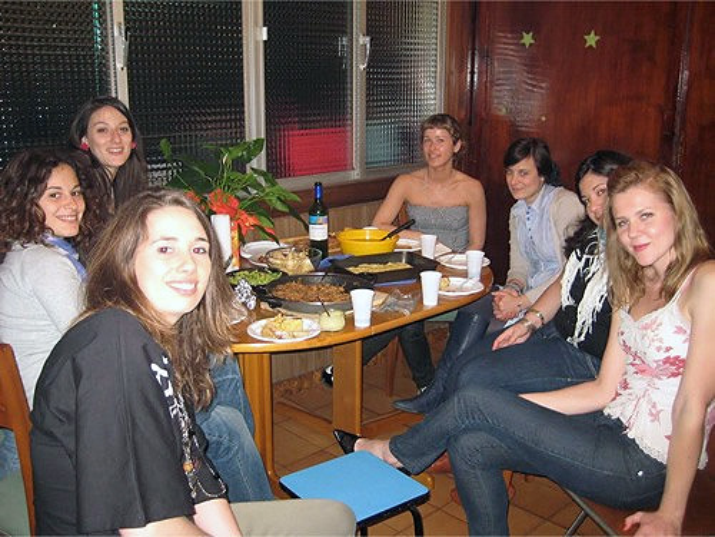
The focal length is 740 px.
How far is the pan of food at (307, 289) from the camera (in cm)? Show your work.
Opposite edges: (256, 287), (370, 287)
Real size ≈ 34.8 cm
Size in the image = 370 - 256 = 114 px
Distance = focal length × real size / size in the image = 740 × 34.8 / 114 = 225.9 cm
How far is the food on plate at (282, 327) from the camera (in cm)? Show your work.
Opposite edges: (261, 330), (304, 330)
Real size ≈ 11.9 cm
Size in the image = 304 - 261 = 43 px
Distance = focal length × real size / size in the image = 740 × 11.9 / 43 = 204.8 cm
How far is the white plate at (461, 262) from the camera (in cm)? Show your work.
Opposite edges: (436, 260), (490, 263)
Real size ≈ 20.8 cm
Size in the image = √((490 - 436)² + (263 - 260)²) = 54 px
Distance = focal length × real size / size in the image = 740 × 20.8 / 54 = 285.0 cm
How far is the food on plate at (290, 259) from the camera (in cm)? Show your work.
Opposite edges: (265, 261), (311, 261)
Real size ≈ 16.0 cm
Size in the image = 311 - 265 = 46 px
Distance = focal length × real size / size in the image = 740 × 16.0 / 46 = 257.4 cm
